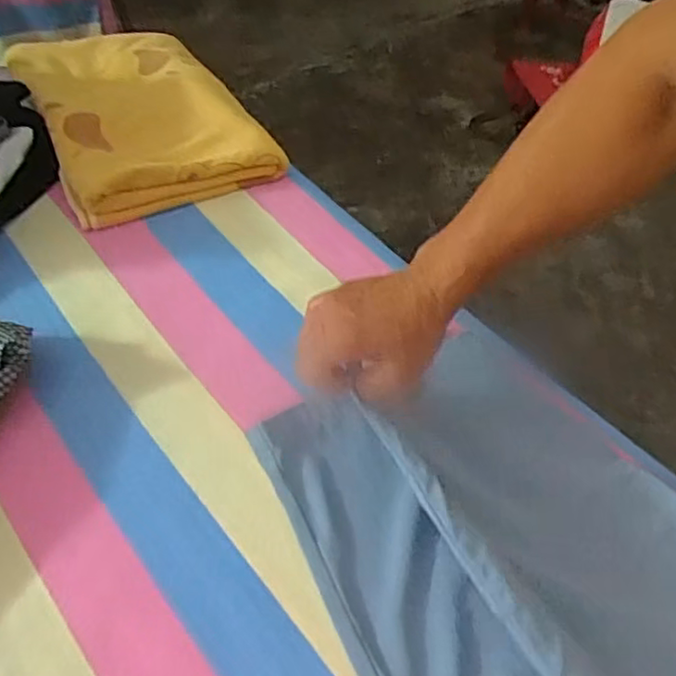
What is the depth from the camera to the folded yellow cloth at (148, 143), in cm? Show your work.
Opposite edges: (68, 201), (277, 143)
Real size across the view ≈ 25.2 cm
Apparent size = √((277 - 68)² + (201 - 143)²) = 217 px
Focal length ≈ 660 px
Depth = focal length · real size / apparent size = 660 · 25.2 / 217 = 76.6 cm
